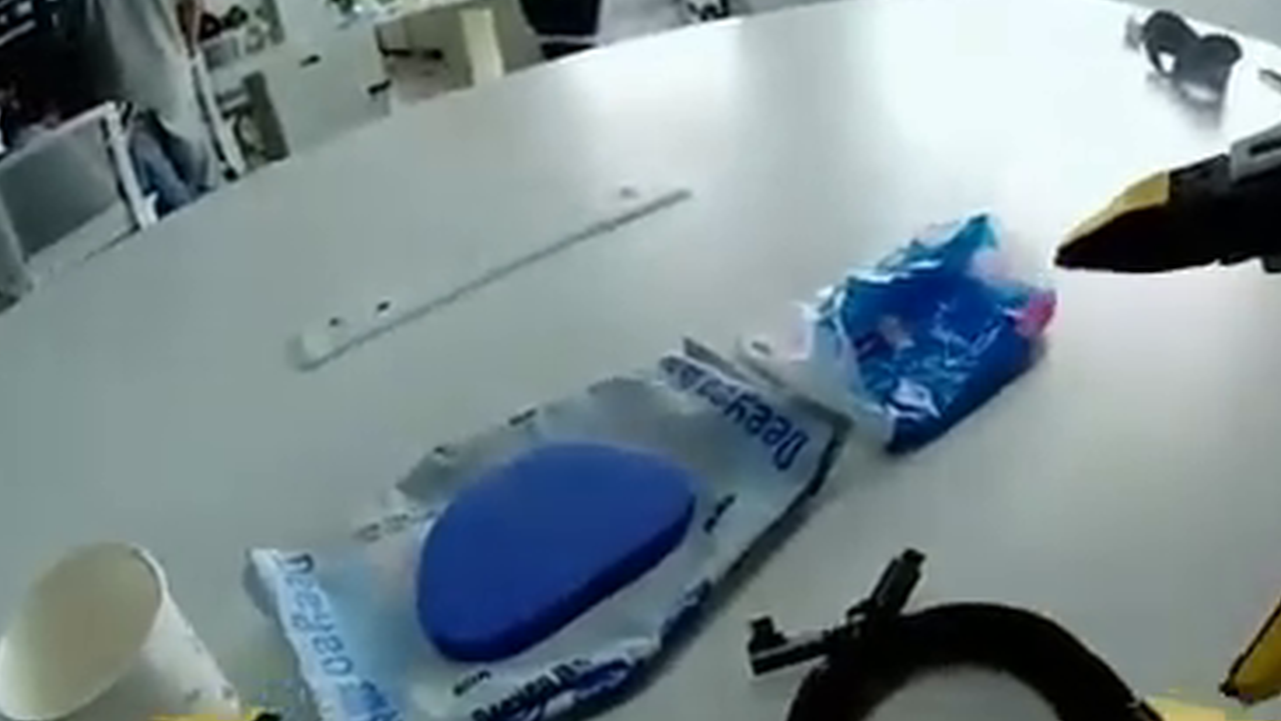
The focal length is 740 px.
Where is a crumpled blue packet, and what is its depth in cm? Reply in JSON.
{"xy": [932, 323], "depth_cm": 33.1}
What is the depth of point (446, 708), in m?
0.209
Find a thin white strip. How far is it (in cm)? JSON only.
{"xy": [488, 271], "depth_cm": 46.3}
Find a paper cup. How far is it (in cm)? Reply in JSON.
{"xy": [103, 649], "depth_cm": 17.8}
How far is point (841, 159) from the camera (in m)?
0.553
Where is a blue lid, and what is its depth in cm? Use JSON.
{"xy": [540, 561], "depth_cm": 25.2}
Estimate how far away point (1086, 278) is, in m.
0.380
